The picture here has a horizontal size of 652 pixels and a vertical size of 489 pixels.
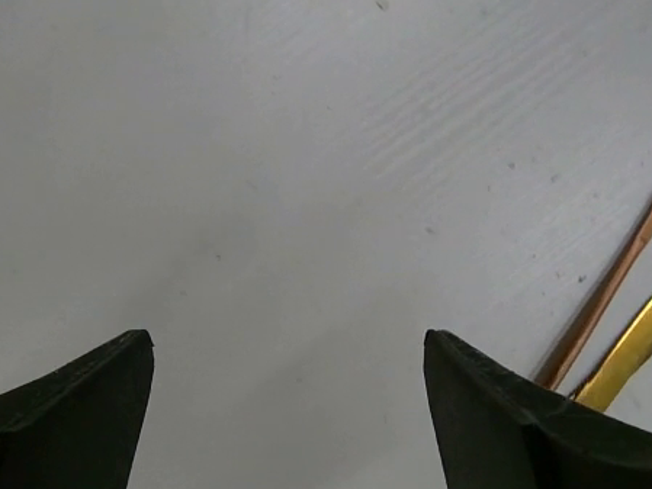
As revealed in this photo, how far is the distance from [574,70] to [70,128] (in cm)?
20.9

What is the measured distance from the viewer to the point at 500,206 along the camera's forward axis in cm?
25.1

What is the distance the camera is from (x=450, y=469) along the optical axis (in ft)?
0.40

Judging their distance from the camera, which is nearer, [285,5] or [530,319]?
[285,5]

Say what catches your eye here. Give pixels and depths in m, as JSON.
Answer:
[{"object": "gold fork", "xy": [645, 338], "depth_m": 0.267}]

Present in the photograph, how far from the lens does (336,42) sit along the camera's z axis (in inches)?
9.16

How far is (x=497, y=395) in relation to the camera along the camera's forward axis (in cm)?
9.6

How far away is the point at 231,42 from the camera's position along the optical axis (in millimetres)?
230

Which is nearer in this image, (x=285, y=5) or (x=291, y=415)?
(x=285, y=5)

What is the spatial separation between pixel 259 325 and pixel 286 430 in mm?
55

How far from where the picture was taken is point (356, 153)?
24.2 centimetres

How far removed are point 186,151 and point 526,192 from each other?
0.15 meters

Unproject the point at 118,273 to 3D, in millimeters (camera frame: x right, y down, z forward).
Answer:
(-91, 13, 246)

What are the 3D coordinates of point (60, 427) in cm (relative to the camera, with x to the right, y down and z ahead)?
(-4.5, 3.1, 9.2)

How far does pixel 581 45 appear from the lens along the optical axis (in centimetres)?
23.9

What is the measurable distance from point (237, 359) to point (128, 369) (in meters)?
0.13

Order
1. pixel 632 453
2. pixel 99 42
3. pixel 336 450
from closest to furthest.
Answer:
pixel 632 453 < pixel 99 42 < pixel 336 450

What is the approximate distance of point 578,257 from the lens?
0.847 ft
